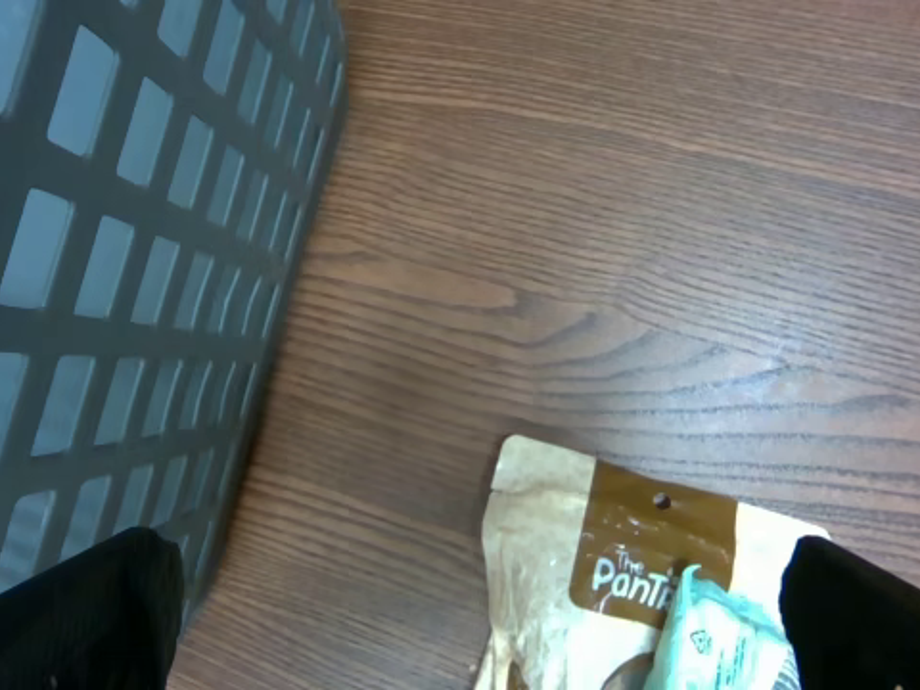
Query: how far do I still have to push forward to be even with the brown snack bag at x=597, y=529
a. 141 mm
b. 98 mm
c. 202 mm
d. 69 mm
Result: a
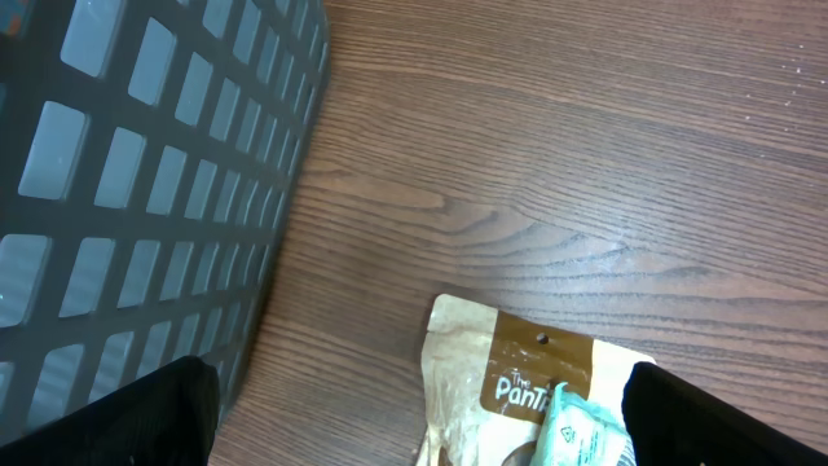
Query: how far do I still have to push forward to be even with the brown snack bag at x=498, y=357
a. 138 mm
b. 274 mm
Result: a
